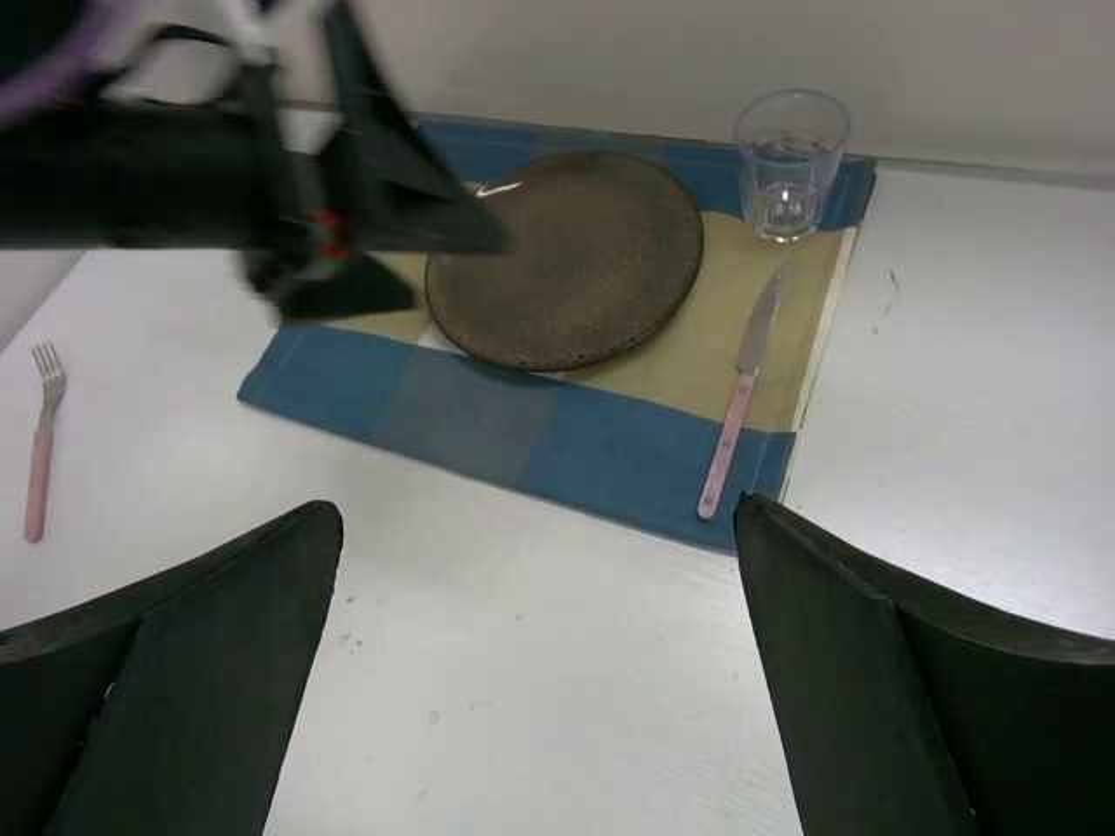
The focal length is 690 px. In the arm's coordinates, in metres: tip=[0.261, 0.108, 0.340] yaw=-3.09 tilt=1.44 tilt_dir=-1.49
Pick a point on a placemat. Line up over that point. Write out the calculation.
Placemat: pixel (610, 439)
Going straight down, the gripper lands at: (667, 731)
Gap right in the image ≈ -0.024 m
Gap up in the image ≈ 0.200 m
Image right, in the arm's axes = (cos(yaw), sin(yaw)) = (cos(-3.09), sin(-3.09)) = (-0.999, -0.052)
Image up, in the arm's axes = (-sin(yaw), cos(yaw)) = (0.052, -0.999)
Move = gap right × image right + gap up × image up = -0.024 × (-0.999, -0.052) + 0.200 × (0.052, -0.999) = (0.034, -0.199) m
Target = tip + move = (0.261, 0.108) + (0.034, -0.199) = (0.295, -0.091) m
Distance to move = √(0.034² + (-0.199)²) = 0.202 m
Already lined up (within 0.02 m)? 0.202 ≥ 0.02, so no
